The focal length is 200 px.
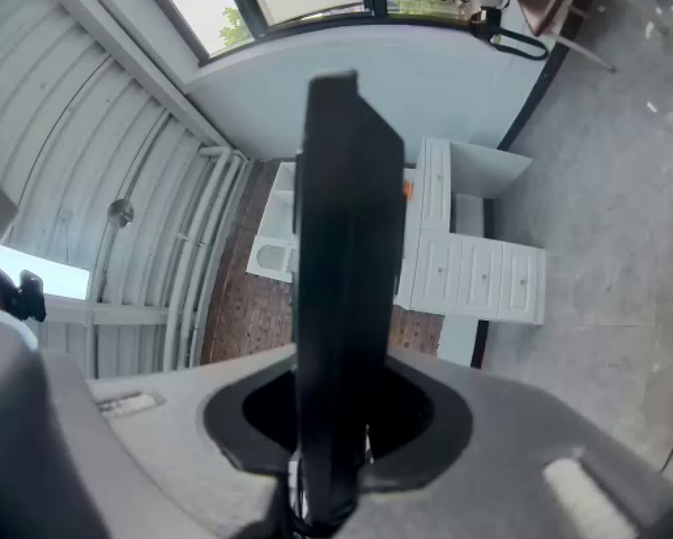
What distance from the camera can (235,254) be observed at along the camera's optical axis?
193.5 centimetres

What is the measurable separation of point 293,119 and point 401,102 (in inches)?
38.50

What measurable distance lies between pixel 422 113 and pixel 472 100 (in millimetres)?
344

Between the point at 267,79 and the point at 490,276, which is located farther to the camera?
the point at 267,79

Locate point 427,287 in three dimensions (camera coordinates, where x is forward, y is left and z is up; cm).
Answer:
(86.1, -42.1, -8.8)

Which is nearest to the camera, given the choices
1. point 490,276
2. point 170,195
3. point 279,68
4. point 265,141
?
point 490,276

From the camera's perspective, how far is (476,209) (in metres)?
1.355

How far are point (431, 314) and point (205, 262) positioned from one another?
216.5cm

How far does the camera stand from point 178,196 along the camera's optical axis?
1646mm

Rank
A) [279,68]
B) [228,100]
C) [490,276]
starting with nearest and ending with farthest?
1. [490,276]
2. [279,68]
3. [228,100]

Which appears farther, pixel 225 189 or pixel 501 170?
pixel 225 189

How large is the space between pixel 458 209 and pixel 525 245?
2.039 ft

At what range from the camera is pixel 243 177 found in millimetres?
2060

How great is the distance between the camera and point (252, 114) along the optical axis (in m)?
1.448

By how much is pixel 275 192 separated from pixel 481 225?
68.74 inches

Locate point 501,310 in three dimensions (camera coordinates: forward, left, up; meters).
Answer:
(0.768, -0.774, -0.215)

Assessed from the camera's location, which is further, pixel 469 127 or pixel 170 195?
pixel 170 195

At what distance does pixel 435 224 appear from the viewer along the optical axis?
878 millimetres

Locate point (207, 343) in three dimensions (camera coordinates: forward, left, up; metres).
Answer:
(1.856, 1.365, -0.809)

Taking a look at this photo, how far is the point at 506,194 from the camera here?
1.117m

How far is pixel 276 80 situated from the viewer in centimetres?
105.2

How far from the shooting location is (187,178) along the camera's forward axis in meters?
1.686

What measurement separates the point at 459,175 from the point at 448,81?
2.124 ft
